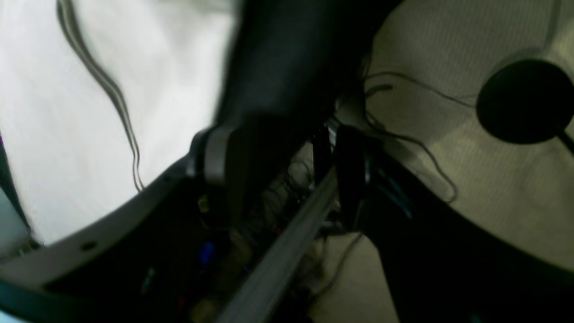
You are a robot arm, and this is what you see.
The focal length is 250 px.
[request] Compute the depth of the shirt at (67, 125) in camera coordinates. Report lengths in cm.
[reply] Looks like 24.1 cm.
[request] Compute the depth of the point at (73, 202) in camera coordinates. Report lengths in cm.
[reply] Looks like 33.1 cm.
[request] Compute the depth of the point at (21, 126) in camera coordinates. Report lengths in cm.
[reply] Looks like 30.7 cm.
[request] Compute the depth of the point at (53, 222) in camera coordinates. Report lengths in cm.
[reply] Looks like 43.4 cm.
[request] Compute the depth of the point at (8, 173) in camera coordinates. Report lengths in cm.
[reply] Looks like 44.1 cm.
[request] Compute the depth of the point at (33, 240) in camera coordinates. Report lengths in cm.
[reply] Looks like 55.4 cm.
